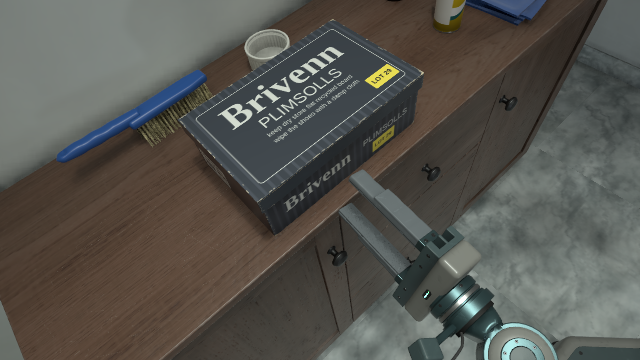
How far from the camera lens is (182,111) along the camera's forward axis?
76.2 centimetres

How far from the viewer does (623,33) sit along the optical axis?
1.655 meters

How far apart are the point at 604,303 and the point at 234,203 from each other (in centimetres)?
126.3

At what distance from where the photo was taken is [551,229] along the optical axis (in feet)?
4.673

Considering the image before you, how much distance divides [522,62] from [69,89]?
2.874ft

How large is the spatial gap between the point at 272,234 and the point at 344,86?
0.249 metres

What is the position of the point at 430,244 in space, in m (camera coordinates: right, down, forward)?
(0.119, 0.070, 0.433)

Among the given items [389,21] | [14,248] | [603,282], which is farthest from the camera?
[603,282]

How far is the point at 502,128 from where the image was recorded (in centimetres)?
109.1

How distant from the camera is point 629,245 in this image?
4.477 feet

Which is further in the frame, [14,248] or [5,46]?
[14,248]

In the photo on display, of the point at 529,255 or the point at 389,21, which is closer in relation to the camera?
the point at 389,21

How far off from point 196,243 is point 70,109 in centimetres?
35.8

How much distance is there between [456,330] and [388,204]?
0.156m

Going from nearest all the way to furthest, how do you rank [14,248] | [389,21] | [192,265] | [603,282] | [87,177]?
1. [192,265]
2. [14,248]
3. [87,177]
4. [389,21]
5. [603,282]

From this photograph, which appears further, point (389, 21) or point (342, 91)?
point (389, 21)

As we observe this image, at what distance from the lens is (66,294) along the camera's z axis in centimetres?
58.9

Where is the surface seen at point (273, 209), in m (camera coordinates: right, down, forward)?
(-0.064, 0.041, 0.555)

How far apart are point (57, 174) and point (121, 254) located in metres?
0.231

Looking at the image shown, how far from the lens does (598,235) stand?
139.5 cm

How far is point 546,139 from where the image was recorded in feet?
5.372

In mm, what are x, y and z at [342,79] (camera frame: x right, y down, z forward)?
(35, -154, 617)

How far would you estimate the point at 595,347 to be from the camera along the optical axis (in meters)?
0.977
